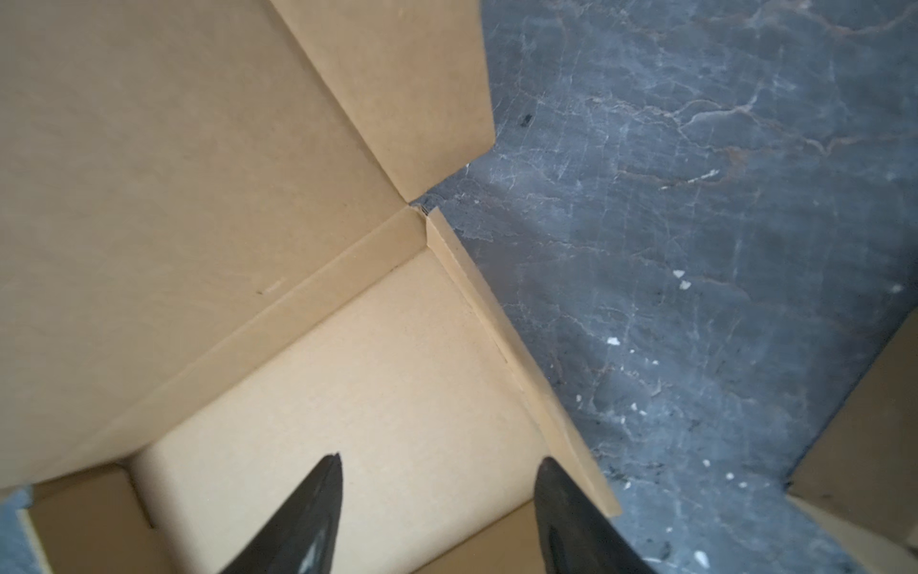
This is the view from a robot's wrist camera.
Measured left/right from the fingertips, the box at pixel (246, 319) sits 4in left.
In the pointing direction, the distance still to close between the jaws and the box at pixel (246, 319) is 3in.
